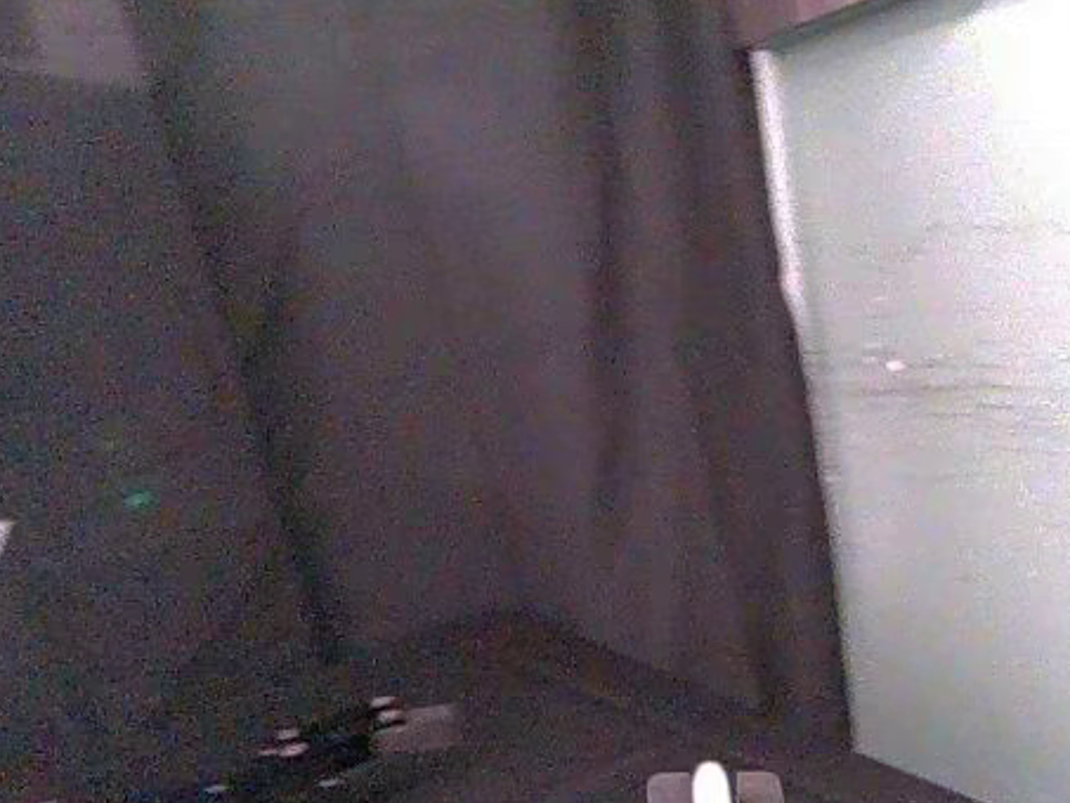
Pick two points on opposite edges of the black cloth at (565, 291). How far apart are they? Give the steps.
Real size ≈ 47.6 cm
Opposite edges: (239, 349), (774, 255)
Size in pixels = √((774 - 239)² + (349 - 255)²) = 543 px
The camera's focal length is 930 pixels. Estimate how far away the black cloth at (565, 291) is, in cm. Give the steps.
Depth = focal length × real size / size in pixels = 930 × 47.6 / 543 = 81.5 cm
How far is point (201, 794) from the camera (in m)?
0.367
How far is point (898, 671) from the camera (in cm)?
92.2
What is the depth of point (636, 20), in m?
0.823
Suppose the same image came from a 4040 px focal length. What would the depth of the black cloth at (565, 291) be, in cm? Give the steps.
Depth = focal length × real size / size in pixels = 4040 × 47.6 / 543 = 354.2 cm
